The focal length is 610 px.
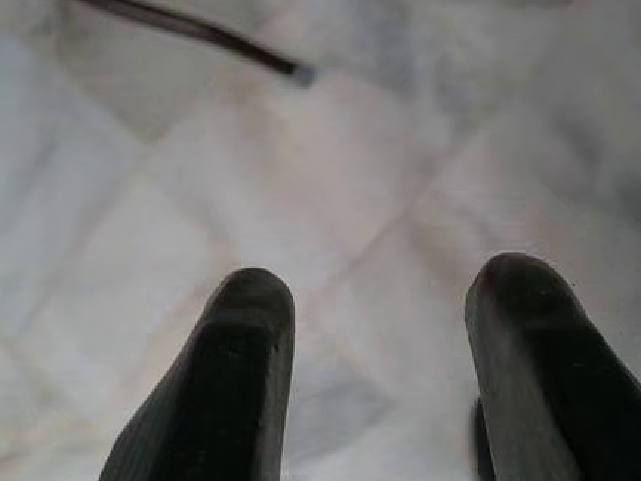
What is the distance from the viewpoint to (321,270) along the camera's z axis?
689mm

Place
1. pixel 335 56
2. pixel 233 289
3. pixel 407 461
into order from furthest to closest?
pixel 335 56, pixel 407 461, pixel 233 289

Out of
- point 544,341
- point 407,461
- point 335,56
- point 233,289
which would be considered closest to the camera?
point 544,341

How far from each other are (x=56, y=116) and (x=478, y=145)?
533 mm

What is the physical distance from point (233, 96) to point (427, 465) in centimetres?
47.5

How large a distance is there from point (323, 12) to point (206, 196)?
0.865 feet

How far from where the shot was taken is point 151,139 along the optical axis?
769 millimetres

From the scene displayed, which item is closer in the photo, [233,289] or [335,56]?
[233,289]

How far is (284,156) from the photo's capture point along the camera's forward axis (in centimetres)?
72.0

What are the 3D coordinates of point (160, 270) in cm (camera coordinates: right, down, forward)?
(-18.6, 3.5, 72.6)

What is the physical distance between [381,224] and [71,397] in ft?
1.339

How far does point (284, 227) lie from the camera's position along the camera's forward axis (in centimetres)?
70.5

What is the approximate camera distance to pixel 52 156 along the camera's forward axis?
0.802 meters

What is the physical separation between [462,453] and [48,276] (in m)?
0.527

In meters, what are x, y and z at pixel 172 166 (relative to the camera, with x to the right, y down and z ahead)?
(-0.178, -0.088, 0.752)

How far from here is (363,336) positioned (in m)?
0.670

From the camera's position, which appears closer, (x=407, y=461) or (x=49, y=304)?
(x=407, y=461)

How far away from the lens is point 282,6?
771mm

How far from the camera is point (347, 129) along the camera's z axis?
28.10 inches

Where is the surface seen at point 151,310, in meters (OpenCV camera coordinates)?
(-0.195, 0.081, 0.719)

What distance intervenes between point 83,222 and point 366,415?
1.354 ft

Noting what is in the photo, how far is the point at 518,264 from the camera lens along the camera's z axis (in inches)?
3.90
